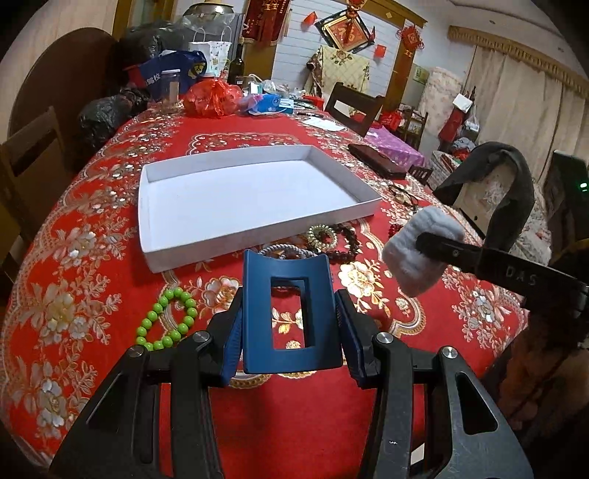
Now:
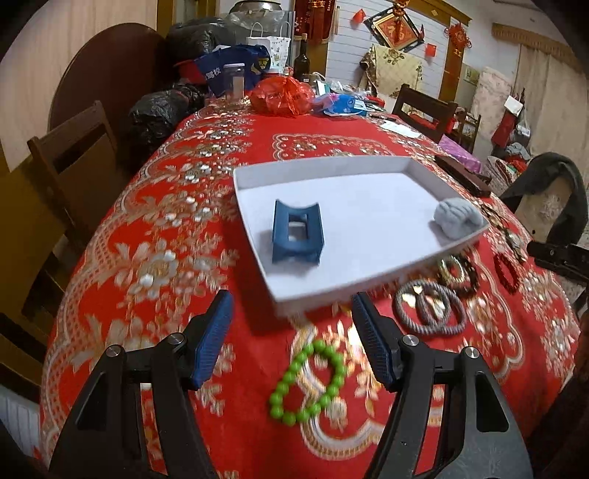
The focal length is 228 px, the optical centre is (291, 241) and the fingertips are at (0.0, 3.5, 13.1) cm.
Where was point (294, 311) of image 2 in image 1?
[165, 268]
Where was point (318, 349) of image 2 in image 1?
[177, 295]
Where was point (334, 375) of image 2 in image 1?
[185, 316]
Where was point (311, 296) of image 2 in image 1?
[169, 251]
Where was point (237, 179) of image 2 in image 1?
[147, 173]
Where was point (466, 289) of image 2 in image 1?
[339, 254]
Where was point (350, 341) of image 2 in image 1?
[206, 292]
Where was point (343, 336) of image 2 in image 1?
[200, 288]
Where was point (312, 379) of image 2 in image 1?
[170, 319]
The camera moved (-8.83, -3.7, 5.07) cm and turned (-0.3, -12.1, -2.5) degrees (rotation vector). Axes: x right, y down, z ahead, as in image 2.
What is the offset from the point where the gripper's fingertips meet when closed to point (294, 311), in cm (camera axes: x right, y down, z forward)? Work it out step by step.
In image 1: (165, 268)
Lens distortion: too large to triangulate
Estimated depth ~ 17.8 cm
Right of the camera ~ 0.3 cm
Down from the camera ~ 5.6 cm
Offset = (right, down, depth) - fingertips = (0.3, 5.6, 17.8) - (0.0, 3.5, 13.1) = (0.3, 2.1, 4.7) cm
Between the fingers? no
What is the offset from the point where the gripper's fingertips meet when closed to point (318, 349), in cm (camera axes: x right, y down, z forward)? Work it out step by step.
In image 1: (177, 295)
Lens distortion: too large to triangulate
Estimated depth ~ 16.0 cm
Right of the camera ~ 2.1 cm
Down from the camera ~ 8.3 cm
Offset = (right, down, depth) - fingertips = (2.1, 8.3, 16.0) - (0.0, 3.5, 13.1) = (2.1, 4.8, 2.9) cm
Between the fingers? no
